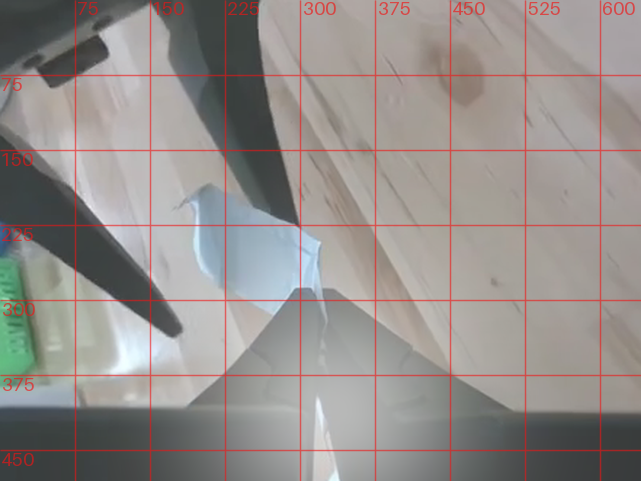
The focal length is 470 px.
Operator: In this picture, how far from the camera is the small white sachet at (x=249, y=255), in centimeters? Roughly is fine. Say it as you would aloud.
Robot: twelve centimetres
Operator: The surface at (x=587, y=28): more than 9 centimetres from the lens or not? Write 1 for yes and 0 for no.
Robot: 1
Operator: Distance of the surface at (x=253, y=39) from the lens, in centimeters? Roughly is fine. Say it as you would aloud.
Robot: twelve centimetres
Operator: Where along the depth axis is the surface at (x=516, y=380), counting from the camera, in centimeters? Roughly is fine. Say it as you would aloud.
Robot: seventeen centimetres
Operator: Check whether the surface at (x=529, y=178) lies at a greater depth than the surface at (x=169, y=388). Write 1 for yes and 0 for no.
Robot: 0
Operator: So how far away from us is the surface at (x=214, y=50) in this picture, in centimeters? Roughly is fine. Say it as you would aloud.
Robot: eleven centimetres
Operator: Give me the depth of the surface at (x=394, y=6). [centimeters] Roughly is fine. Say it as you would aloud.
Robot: twenty-two centimetres
